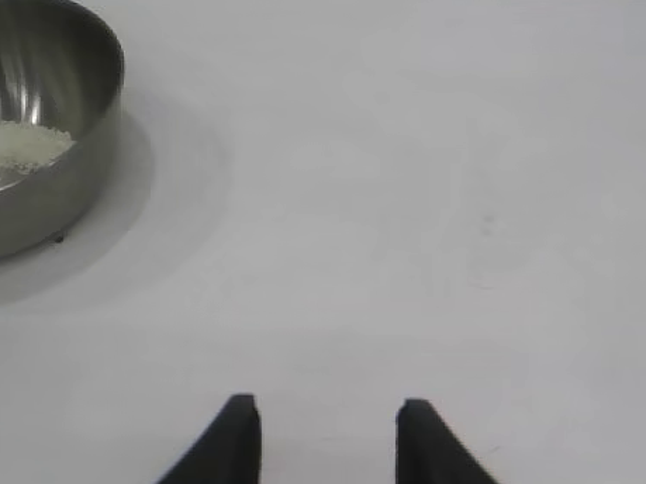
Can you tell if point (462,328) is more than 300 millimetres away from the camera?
yes

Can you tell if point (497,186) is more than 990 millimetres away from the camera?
no

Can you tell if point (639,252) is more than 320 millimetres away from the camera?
yes

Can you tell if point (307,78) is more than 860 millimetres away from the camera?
no

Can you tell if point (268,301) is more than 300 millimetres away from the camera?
yes

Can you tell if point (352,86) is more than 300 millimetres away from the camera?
yes

